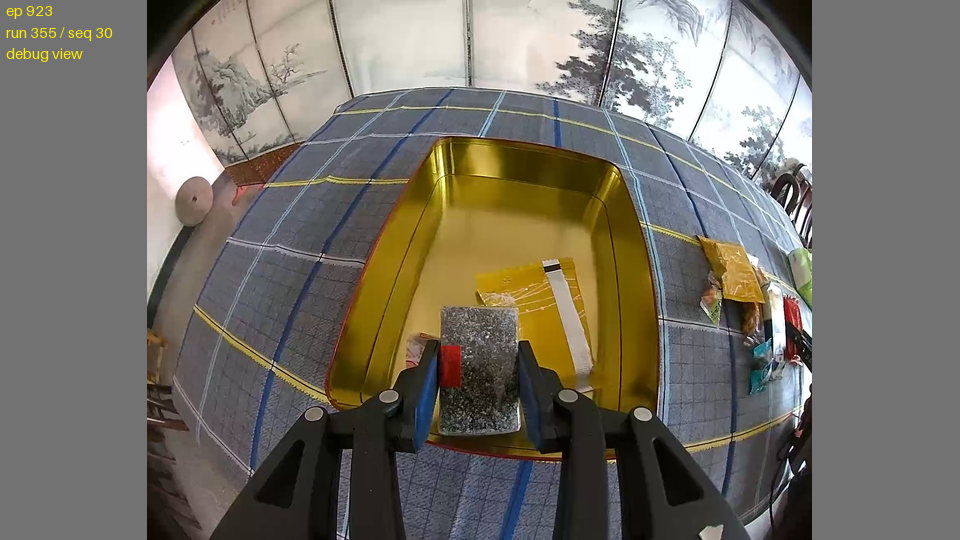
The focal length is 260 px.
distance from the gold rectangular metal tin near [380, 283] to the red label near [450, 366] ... 86 millimeters
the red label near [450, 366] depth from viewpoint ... 102 millimeters
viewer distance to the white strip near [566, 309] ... 156 millimeters
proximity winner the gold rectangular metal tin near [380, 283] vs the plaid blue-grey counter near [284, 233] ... the gold rectangular metal tin
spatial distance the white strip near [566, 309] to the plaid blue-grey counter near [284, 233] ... 291 millimeters
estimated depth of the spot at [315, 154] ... 305 millimeters
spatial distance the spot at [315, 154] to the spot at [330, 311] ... 293 millimeters
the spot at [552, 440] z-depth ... 60 millimeters
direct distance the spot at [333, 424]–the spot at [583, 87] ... 1039 millimeters
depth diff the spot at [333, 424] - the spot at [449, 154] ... -161 millimeters
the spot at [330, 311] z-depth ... 179 millimeters
